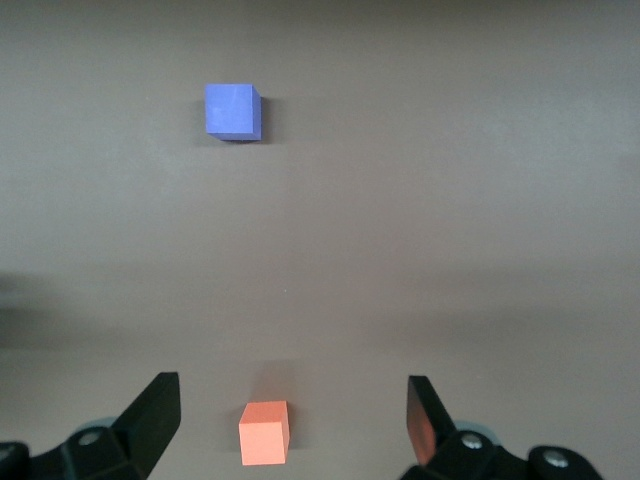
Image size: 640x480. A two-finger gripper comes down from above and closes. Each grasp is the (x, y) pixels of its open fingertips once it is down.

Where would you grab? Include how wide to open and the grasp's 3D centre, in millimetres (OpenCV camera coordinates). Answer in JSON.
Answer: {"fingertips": [[229, 147], [245, 82]], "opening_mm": 85, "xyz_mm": [-111, -165, 503]}

